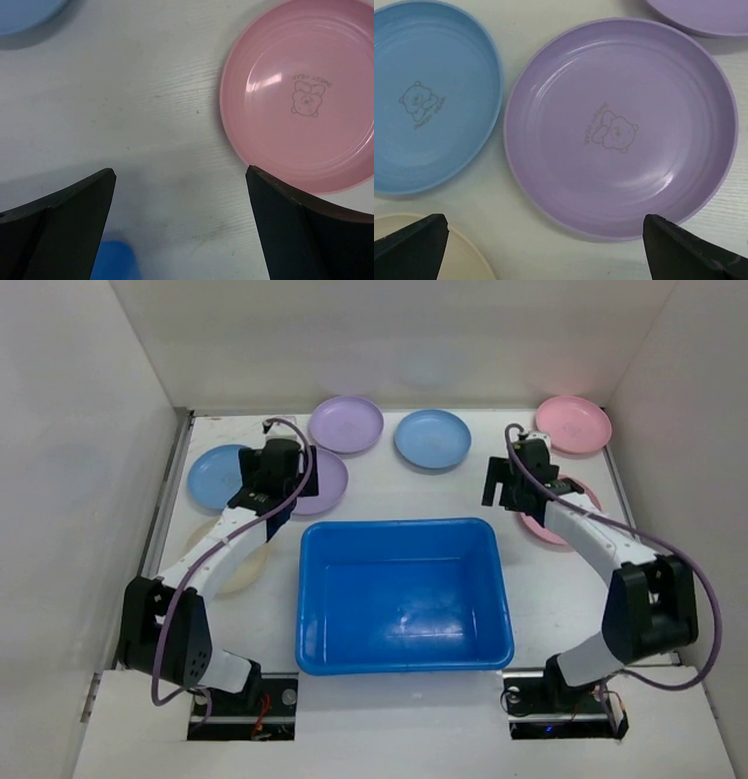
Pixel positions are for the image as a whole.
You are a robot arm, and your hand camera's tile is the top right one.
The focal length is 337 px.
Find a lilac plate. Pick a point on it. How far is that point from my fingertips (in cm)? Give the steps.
Where the fingertips would meet: at (549, 221), depth ≈ 14.9 cm
Lilac plate: at (620, 129), depth ≈ 30.9 cm
Ahead = object depth − fingertip depth = 30.9 − 14.9 = 16.0 cm
Right of the fingertips ≈ 5.9 cm
Down from the fingertips ≈ -6.8 cm
Total distance = √(ahead² + right² + down²) = √(16.0² + 5.9² + (-6.8)²) = 18.4 cm
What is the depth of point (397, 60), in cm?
35.2
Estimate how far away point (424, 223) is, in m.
0.128
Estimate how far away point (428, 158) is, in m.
0.330
